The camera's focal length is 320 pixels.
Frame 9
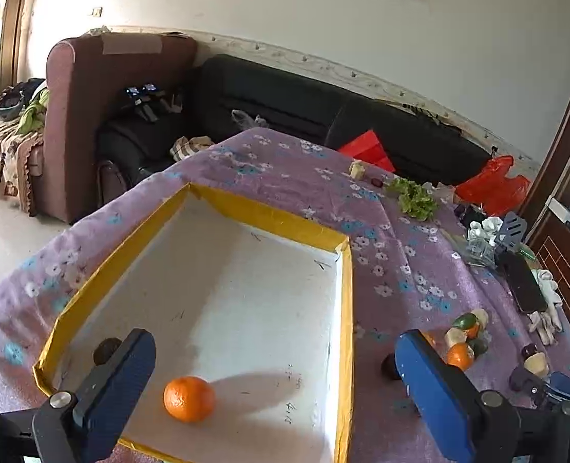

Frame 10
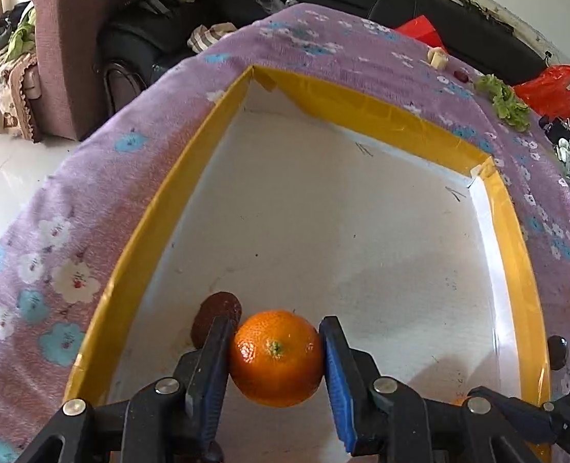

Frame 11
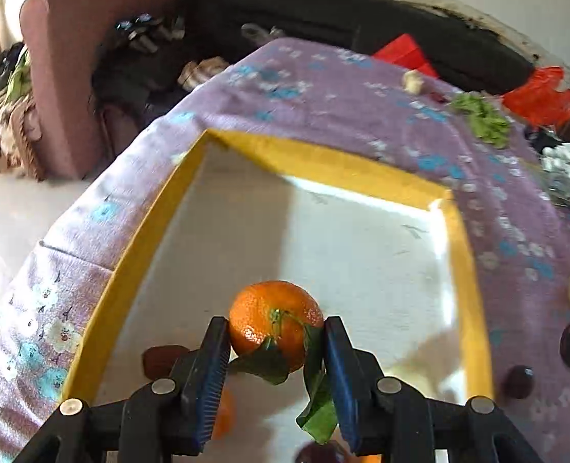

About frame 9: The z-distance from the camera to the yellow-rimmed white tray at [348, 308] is 306 mm.
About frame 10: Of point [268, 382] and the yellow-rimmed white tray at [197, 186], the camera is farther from the yellow-rimmed white tray at [197, 186].
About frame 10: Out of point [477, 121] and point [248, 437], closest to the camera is point [248, 437].
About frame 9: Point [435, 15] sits 1342 mm from the camera.
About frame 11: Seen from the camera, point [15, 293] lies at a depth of 167 mm.
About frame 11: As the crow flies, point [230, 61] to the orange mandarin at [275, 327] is 1404 mm.
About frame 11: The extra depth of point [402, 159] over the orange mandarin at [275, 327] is 244 mm.
